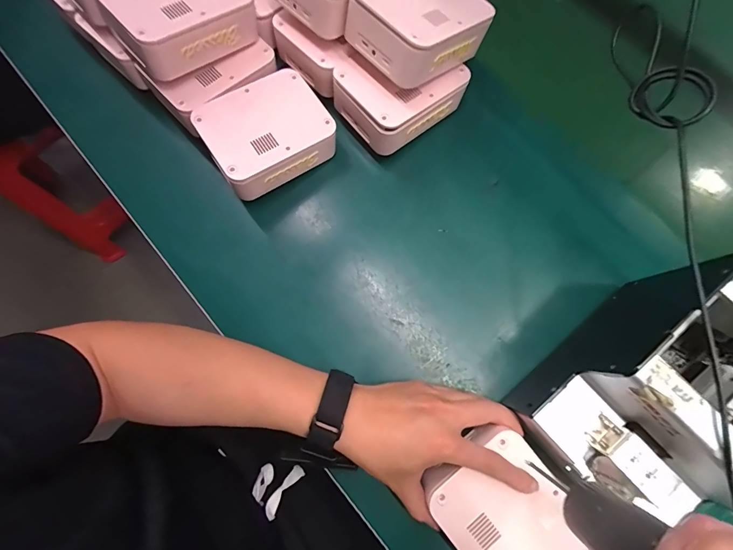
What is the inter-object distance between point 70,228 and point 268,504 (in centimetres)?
103.0

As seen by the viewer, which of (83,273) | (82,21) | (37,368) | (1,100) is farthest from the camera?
(83,273)

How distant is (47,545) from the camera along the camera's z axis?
0.198 metres

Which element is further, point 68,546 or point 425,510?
point 425,510

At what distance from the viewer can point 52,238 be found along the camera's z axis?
4.261 feet

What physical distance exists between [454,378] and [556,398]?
0.104m

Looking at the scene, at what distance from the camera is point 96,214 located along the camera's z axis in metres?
1.019

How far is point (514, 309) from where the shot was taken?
0.393 metres

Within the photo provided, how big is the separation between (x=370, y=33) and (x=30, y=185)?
96.0cm

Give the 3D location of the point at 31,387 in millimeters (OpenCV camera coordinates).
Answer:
(-232, 78, 257)

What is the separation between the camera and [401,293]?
1.317 ft

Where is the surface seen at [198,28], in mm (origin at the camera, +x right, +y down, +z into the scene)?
(-161, -235, 355)

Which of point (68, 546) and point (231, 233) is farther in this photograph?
point (231, 233)

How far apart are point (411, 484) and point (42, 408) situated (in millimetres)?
278

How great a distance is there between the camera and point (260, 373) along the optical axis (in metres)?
0.316

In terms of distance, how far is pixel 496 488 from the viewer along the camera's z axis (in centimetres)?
30.4

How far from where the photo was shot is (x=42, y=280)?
1348mm

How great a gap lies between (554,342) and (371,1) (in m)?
0.370

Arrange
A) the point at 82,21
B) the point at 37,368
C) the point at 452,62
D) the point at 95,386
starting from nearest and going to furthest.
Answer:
1. the point at 37,368
2. the point at 95,386
3. the point at 452,62
4. the point at 82,21

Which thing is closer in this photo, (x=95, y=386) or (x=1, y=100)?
(x=95, y=386)

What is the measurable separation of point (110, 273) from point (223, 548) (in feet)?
4.640

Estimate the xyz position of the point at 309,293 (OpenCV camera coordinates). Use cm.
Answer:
(-7.2, 2.3, 47.1)

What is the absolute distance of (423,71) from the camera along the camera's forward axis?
13.96 inches
